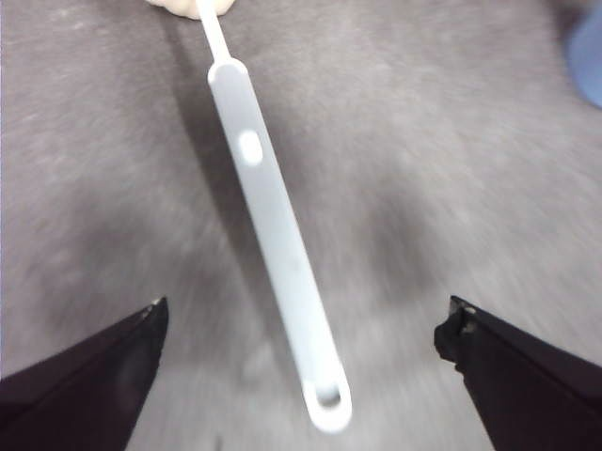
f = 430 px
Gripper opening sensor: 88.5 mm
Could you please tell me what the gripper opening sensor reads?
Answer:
88.5 mm
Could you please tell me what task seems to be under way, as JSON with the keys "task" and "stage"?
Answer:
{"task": "picking up the slim grey-handled object", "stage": "gripper open around the handle, not yet grasping"}
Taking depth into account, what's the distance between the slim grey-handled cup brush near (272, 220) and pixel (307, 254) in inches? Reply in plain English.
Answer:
Estimated: 1.0 in.
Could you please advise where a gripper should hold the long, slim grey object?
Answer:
Around the middle of its handle.
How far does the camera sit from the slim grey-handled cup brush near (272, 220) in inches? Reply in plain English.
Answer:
Somewhere near 7.6 in.
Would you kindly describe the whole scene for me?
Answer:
A long, slim grey handle with a hole at its lower end lies on a shiny dark grey surface, its thin pale neck leading to a cream-coloured piece cut off at the top edge. Part of a blue object shows at the upper right. Two dark gripper fingers reach in from the lower left and lower right corners.
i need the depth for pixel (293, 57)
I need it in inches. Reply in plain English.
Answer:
9.0 in from the camera.
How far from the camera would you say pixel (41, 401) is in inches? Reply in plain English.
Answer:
About 3.1 in from the camera.
